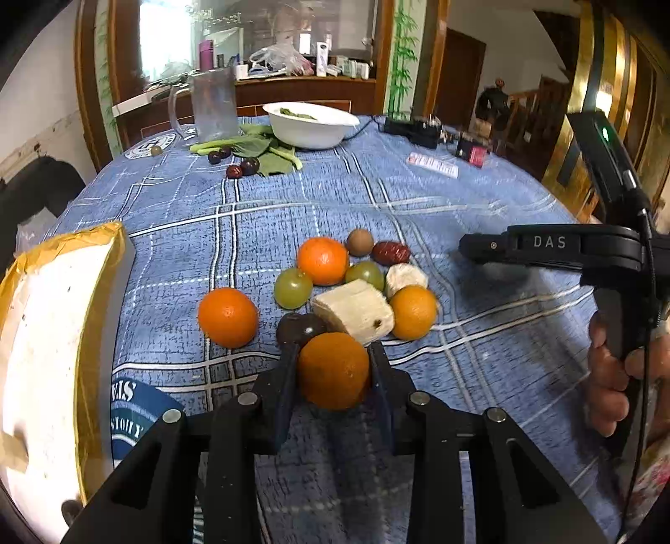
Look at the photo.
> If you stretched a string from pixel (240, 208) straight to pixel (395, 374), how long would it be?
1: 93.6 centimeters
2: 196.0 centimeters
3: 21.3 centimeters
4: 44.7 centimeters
3: 21.3 centimeters
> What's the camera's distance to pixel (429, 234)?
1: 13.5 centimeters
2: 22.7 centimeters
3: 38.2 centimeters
2: 22.7 centimeters
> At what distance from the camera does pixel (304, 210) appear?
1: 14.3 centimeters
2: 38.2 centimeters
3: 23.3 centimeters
3: 23.3 centimeters
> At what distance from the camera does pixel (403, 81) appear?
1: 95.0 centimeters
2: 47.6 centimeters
1: 95.0 centimeters
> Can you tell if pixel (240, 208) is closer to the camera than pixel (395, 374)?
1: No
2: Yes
1: No
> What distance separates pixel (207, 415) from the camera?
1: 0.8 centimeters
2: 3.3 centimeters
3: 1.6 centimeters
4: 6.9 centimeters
4: 6.9 centimeters
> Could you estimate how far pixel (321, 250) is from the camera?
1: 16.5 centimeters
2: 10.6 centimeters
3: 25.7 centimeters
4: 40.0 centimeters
1: 16.5 centimeters
